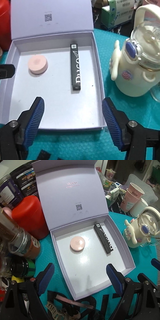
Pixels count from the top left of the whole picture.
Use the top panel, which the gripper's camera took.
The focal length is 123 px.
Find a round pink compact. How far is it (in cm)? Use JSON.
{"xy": [38, 64], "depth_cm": 29.8}
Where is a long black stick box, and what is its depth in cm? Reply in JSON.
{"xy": [75, 67], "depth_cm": 28.1}
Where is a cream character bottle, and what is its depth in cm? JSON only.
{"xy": [145, 58], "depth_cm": 15.1}
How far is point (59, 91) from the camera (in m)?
0.281
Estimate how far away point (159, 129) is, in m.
0.207
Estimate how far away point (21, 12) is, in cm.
29.1
